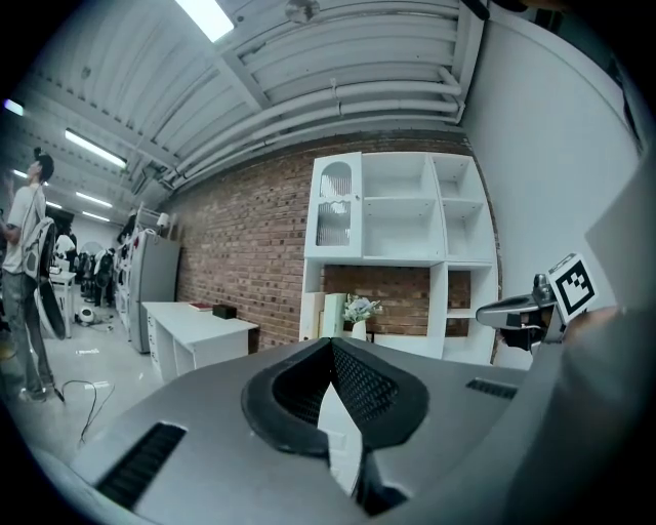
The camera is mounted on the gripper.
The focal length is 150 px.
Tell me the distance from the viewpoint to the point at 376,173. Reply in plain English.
0.969 m.
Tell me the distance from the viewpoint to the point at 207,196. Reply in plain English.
1.713 m.
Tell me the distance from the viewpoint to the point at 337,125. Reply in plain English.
1.164 m.
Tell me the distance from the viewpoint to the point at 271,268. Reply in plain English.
1.232 m.
